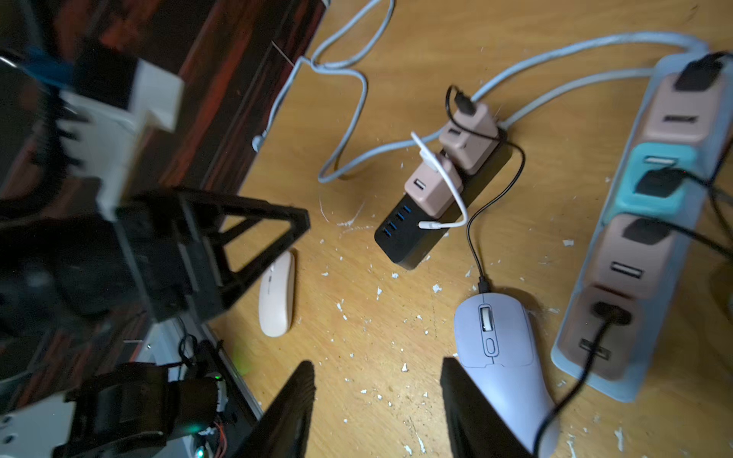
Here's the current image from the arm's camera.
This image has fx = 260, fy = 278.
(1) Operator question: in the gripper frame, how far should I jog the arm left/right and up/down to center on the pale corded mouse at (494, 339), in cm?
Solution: Right by 8.8 cm, down by 6.9 cm.
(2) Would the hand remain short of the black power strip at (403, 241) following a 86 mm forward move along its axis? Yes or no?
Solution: Yes.
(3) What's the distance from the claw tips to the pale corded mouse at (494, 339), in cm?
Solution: 13.5 cm.
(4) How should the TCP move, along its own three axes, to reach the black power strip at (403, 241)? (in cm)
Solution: Right by 2.6 cm, down by 3.9 cm, forward by 16.4 cm.
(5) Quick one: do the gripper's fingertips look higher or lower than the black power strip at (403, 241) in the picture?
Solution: Lower.
